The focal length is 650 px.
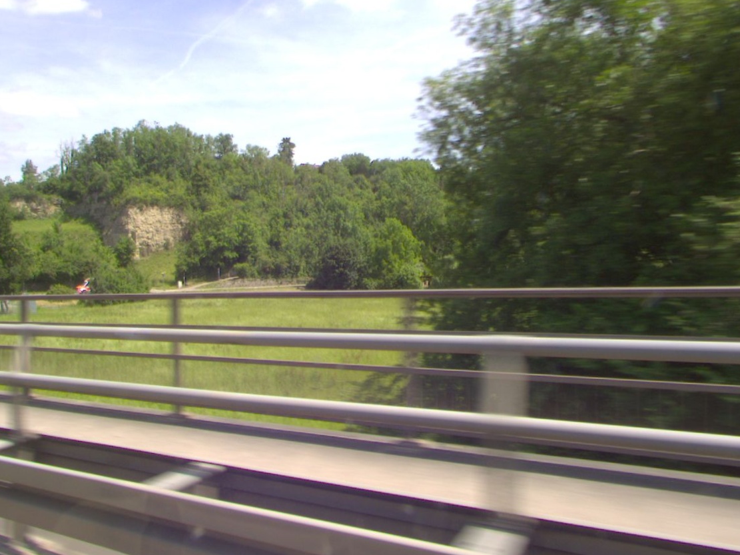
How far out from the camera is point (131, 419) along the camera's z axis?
23.9m

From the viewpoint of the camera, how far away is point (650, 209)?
39.5ft

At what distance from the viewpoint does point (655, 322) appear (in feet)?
30.5

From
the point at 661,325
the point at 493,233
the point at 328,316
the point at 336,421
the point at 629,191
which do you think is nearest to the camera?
the point at 661,325

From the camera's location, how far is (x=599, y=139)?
516 inches

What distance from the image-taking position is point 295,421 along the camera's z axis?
24.6 meters

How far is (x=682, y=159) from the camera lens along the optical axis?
34.7 feet

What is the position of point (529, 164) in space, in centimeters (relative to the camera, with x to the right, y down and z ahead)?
(304, -210, 1324)

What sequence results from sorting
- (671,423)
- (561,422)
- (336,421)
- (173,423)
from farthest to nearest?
(336,421) → (173,423) → (561,422) → (671,423)

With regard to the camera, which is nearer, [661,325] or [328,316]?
[661,325]

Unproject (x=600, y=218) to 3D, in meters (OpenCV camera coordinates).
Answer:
(3.87, -0.96, 11.75)

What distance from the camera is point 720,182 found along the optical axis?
10.3 m

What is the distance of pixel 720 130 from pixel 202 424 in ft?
62.8

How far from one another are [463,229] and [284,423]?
32.4 ft

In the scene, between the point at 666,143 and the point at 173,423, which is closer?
the point at 666,143

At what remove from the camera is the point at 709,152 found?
9.64 meters

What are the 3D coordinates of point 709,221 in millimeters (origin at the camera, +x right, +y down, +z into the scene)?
(3932, -619, 8214)

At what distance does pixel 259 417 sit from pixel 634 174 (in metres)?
17.2

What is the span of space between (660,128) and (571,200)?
285 centimetres

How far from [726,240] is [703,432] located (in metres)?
2.34

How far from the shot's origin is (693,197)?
10.4m

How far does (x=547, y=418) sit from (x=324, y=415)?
16.0m

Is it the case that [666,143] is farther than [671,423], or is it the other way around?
[666,143]
